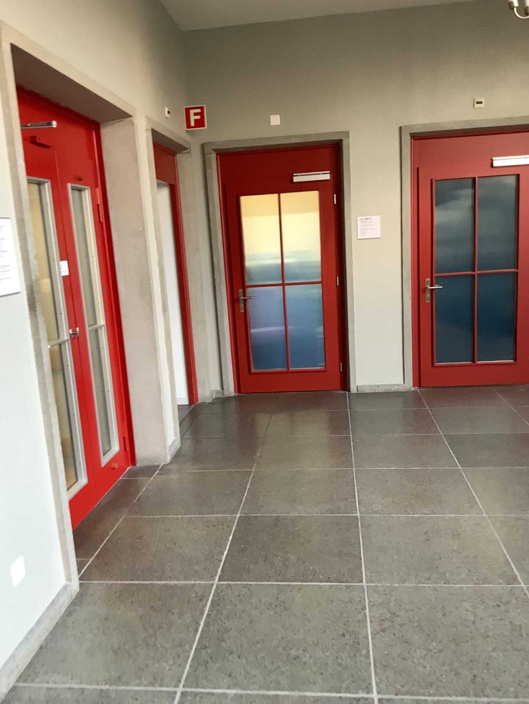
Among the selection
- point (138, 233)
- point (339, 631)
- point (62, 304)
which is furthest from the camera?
point (138, 233)

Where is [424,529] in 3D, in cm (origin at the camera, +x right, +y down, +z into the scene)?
(84, 94, 315)

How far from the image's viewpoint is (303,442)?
4603 millimetres

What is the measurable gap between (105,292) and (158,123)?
59.6 inches

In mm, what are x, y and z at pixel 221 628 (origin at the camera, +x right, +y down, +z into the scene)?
(-178, 1136, 2468)

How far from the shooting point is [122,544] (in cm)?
320

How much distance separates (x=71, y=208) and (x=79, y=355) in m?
0.87

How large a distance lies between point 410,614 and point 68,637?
1.41 meters

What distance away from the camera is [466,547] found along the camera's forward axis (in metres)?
2.96

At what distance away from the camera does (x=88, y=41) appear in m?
3.30

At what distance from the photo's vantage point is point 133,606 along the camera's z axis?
2.66 m

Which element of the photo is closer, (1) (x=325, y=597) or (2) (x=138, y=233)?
(1) (x=325, y=597)

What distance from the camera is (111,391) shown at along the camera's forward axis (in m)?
4.09

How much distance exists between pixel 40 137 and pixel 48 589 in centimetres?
227

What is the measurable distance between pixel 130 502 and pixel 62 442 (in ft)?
2.07

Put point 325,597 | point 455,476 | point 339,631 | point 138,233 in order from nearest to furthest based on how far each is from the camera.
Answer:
point 339,631, point 325,597, point 455,476, point 138,233

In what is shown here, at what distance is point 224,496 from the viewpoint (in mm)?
3740

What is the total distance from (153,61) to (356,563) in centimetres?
383

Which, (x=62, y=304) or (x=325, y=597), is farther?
(x=62, y=304)

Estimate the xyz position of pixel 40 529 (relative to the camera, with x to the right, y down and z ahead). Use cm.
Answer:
(-95, 76, 256)

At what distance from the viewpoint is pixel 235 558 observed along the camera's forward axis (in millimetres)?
3002

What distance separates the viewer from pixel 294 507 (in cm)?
352

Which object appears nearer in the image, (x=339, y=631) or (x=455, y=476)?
(x=339, y=631)
